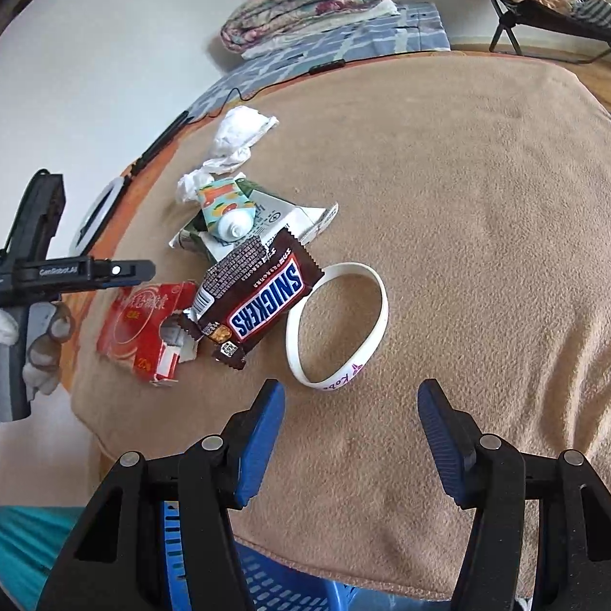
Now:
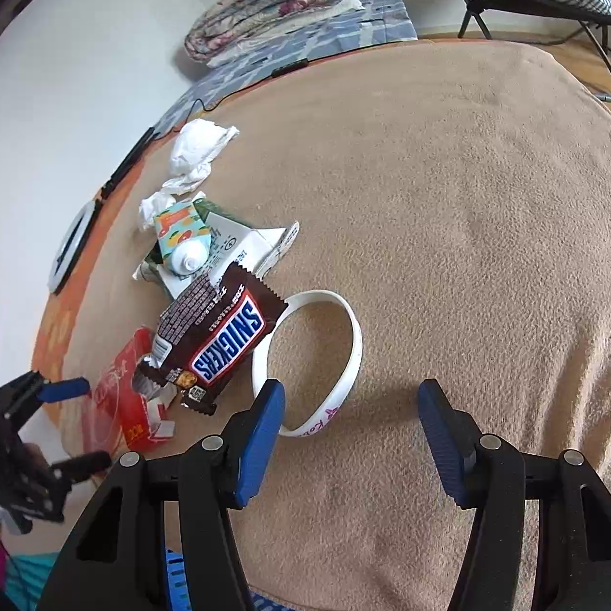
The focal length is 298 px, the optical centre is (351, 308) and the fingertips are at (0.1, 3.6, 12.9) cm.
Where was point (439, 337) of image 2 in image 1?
[456, 310]
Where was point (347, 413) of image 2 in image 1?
[371, 371]
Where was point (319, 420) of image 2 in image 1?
[345, 374]
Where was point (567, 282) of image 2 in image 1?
[569, 275]
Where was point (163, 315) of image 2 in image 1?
[211, 270]
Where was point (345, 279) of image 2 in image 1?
[375, 257]
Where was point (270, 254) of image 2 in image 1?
[311, 230]
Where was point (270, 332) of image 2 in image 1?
[306, 296]
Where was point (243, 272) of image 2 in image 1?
[291, 238]
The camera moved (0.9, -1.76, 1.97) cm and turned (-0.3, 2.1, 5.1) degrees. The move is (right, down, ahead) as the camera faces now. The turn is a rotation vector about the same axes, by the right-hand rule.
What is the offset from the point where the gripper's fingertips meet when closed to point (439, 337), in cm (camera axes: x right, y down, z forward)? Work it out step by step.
In image 1: (456, 310)
Lens distortion: too large to triangulate
Depth ≈ 13.1 cm
Right of the camera = (x - centre x) · depth / focal length = (439 - 351) · 13.1 / 298 = 3.9 cm
Down from the camera = (y - centre y) · depth / focal length = (337 - 308) · 13.1 / 298 = 1.3 cm
From the fingertips = (right, down, depth) - fingertips = (3.9, 1.3, 13.1) - (0.1, 3.6, 12.9) = (3.8, -2.3, 0.2) cm
If I closed now, would that point be between the fingertips? no
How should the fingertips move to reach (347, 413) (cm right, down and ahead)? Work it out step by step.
In image 1: (371, 371)
Lens distortion: too large to triangulate
Depth ≈ 13.1 cm
Right of the camera ≈ -0.1 cm
Down from the camera ≈ 4.8 cm
From the fingertips = (right, down, depth) - fingertips = (-0.1, 4.8, 13.1) - (0.1, 3.6, 12.9) = (-0.2, 1.2, 0.2) cm
If I closed now, would that point be between the fingertips? maybe
